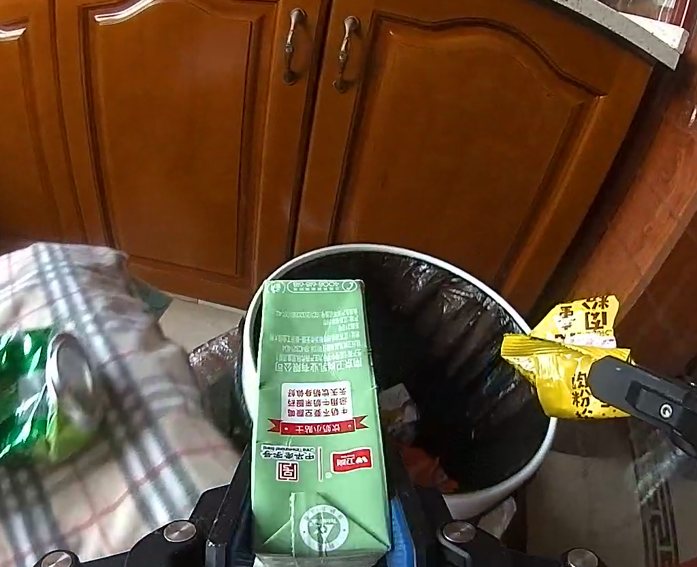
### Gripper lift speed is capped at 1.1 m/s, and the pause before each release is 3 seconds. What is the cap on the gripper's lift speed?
1.1 m/s

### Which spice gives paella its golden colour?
saffron

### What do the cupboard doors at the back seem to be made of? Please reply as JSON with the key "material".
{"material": "wood"}

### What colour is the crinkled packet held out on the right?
yellow

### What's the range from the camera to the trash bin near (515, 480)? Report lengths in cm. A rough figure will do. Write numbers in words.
Eighteen centimetres

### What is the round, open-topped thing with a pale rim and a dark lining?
a trash bin

